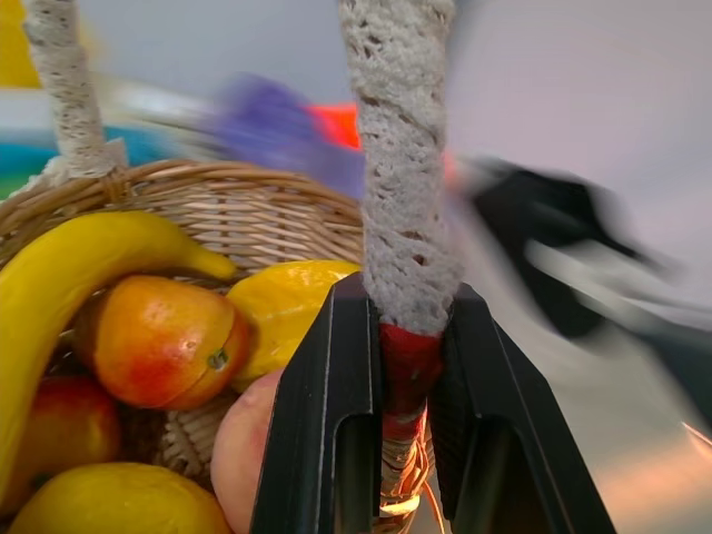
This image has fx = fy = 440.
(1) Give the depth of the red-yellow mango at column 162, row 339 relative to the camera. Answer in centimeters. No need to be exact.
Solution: 18 centimeters
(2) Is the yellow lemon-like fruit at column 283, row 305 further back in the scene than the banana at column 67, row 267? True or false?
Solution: true
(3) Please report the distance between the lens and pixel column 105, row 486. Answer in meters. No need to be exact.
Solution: 0.15 meters
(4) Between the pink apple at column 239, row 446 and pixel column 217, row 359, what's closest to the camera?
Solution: the pink apple at column 239, row 446
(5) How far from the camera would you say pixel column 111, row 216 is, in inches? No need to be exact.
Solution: 7 inches
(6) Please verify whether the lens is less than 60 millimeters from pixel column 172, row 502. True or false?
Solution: false
